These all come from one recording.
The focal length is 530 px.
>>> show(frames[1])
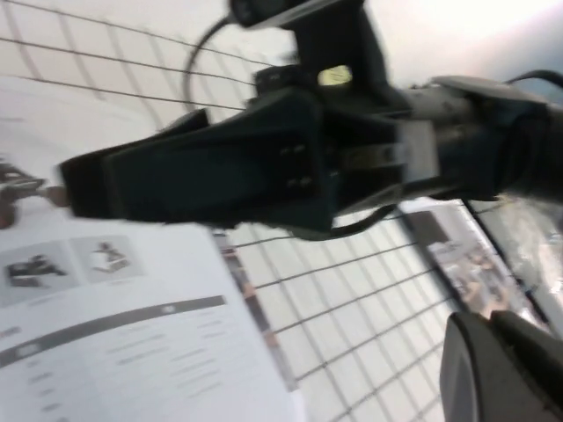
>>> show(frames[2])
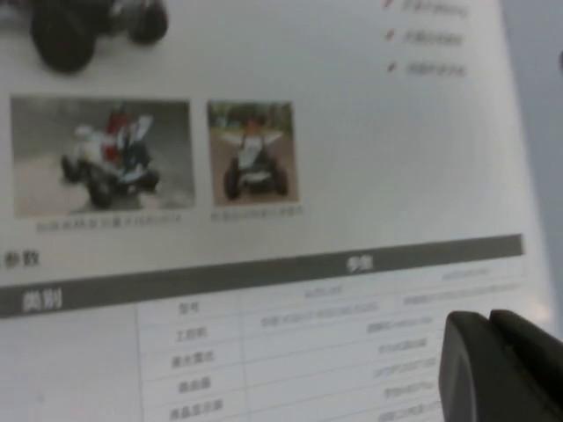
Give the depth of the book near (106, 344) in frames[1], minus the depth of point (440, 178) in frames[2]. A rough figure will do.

10cm

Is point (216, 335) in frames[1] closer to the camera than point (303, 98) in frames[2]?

no

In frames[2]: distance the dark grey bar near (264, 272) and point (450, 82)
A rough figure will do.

approximately 13cm

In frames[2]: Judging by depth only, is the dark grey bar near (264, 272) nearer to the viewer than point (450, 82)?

yes

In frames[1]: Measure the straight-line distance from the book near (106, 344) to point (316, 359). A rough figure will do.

approximately 21cm

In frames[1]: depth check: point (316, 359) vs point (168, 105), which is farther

point (168, 105)

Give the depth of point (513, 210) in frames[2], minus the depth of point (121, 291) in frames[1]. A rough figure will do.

-11cm

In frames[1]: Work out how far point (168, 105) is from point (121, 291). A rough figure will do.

approximately 26cm

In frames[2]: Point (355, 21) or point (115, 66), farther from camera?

point (355, 21)

